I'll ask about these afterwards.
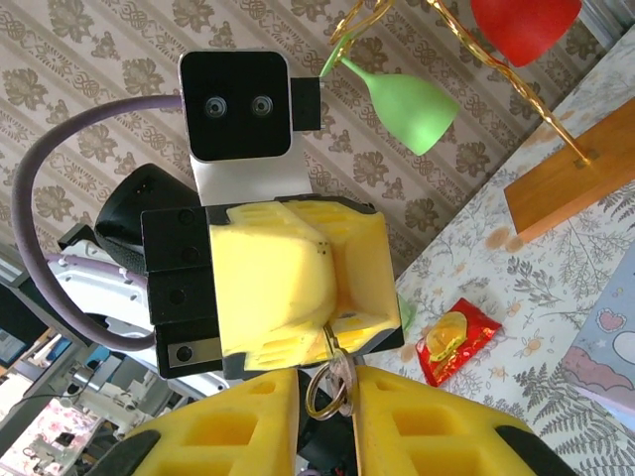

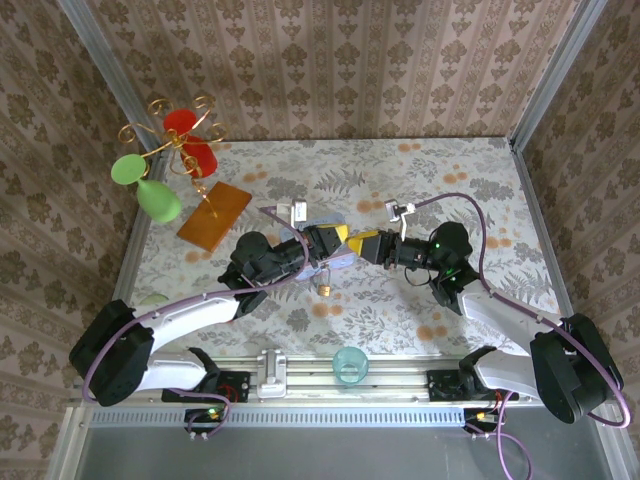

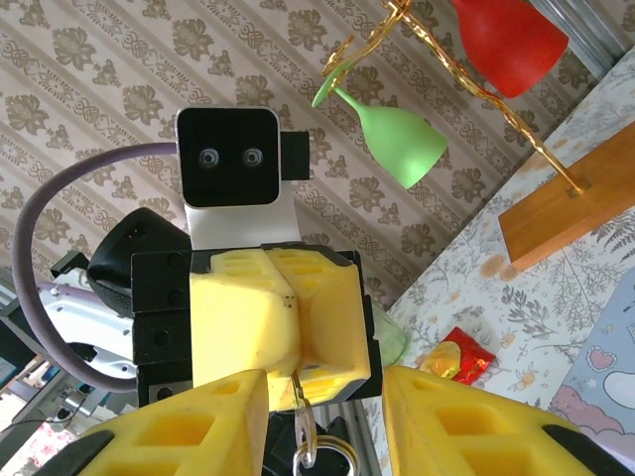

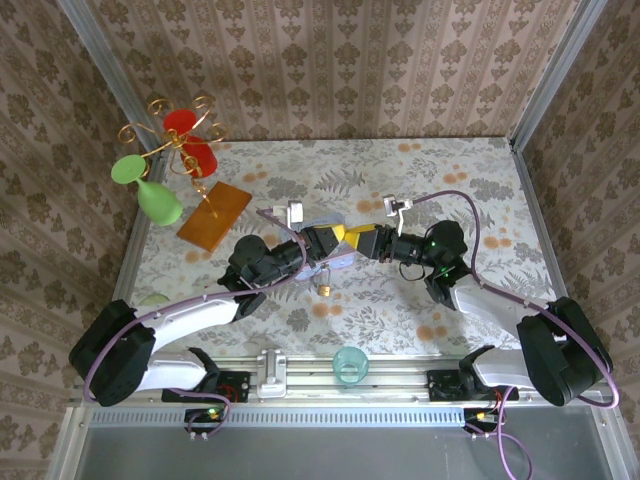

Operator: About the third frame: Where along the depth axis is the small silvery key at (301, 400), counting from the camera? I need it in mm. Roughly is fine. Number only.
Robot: 91
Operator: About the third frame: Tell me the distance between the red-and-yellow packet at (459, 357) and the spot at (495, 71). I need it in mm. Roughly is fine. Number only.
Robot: 322
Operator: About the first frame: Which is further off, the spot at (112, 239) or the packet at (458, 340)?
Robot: packet at (458, 340)
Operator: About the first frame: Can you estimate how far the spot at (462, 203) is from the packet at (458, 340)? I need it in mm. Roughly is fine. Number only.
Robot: 384
